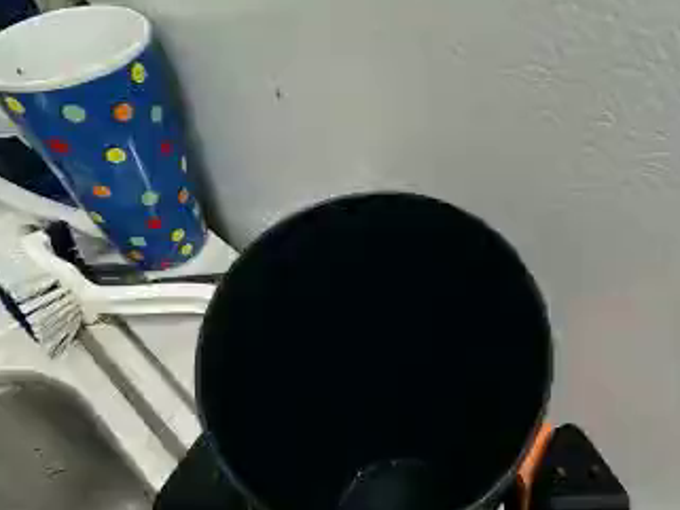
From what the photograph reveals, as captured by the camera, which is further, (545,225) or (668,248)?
(545,225)

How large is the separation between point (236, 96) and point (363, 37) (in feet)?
0.374

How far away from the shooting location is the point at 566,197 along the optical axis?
0.476ft

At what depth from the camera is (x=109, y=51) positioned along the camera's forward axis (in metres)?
0.298

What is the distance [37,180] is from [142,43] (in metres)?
0.142

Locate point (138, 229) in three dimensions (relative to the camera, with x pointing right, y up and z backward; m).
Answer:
(-0.128, 0.015, -0.342)

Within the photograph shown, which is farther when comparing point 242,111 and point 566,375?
point 242,111

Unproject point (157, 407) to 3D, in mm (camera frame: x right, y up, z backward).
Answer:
(-107, -91, -299)

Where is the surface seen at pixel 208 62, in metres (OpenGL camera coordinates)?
(-0.066, 0.098, -0.280)

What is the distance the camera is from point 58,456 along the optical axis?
0.368 metres

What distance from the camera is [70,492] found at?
0.392 metres

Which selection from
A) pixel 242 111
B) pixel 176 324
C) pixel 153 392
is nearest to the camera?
pixel 242 111

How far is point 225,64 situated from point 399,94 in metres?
0.122

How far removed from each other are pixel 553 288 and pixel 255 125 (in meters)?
0.178

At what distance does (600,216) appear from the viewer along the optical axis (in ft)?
0.457

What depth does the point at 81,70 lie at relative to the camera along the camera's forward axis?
10.54 inches

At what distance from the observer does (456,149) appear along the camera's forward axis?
0.172 metres

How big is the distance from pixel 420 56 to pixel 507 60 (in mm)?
32

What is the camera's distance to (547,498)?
109mm

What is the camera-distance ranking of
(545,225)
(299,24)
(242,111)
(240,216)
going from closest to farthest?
(545,225) → (299,24) → (242,111) → (240,216)

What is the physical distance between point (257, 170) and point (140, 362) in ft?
0.460

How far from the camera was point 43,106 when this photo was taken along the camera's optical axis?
270mm
